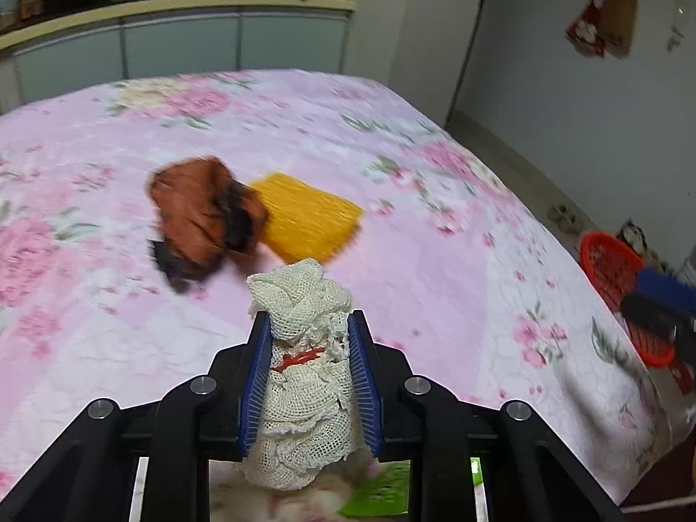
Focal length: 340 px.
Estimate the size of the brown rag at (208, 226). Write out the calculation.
Physical size ≈ 7.1 cm
Edge pixels: (186, 159), (221, 264)
Size in pixels = √((221 - 186)² + (264 - 159)²) = 111 px
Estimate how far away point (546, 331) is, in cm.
19.1
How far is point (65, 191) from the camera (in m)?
0.235
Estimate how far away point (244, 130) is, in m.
0.331
